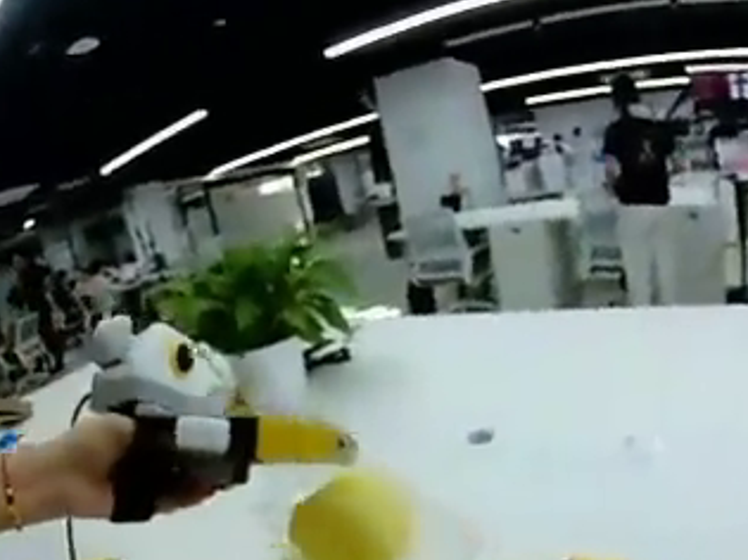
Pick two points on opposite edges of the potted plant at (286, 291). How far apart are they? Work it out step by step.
Real size ≈ 25.9 cm
Edges: (225, 353), (321, 257)
Size in pixels = √((321 - 225)² + (353 - 257)²) = 136 px
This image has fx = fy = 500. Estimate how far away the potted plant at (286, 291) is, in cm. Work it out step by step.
Distance from the camera = focal length · real size / size in pixels = 500 · 25.9 / 136 = 95.2 cm
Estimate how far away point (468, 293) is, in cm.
357.0
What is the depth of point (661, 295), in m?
2.525
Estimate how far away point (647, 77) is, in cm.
475.7
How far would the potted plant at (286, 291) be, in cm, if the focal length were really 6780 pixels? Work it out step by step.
Distance from the camera = focal length · real size / size in pixels = 6780 · 25.9 / 136 = 1291.2 cm
